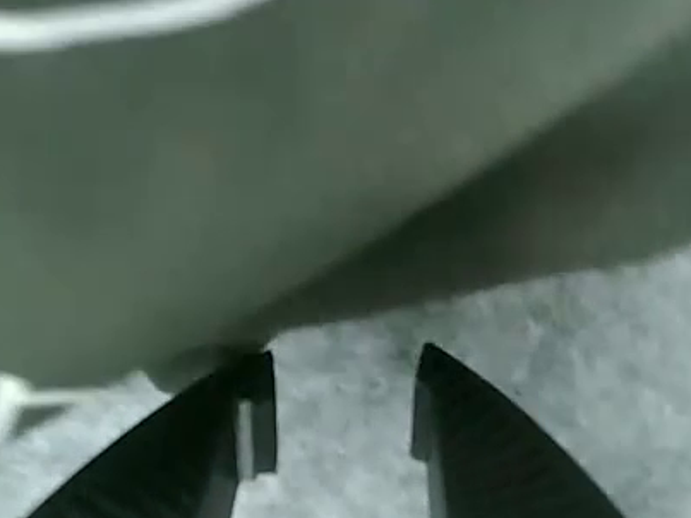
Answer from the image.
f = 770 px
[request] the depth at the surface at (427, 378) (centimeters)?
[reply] 12.5
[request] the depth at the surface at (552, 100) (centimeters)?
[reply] 11.0
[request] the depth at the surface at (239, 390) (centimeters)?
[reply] 11.9
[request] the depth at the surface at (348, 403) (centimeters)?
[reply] 13.5
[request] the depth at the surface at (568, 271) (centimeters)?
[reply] 12.6
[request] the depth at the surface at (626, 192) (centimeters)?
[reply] 12.0
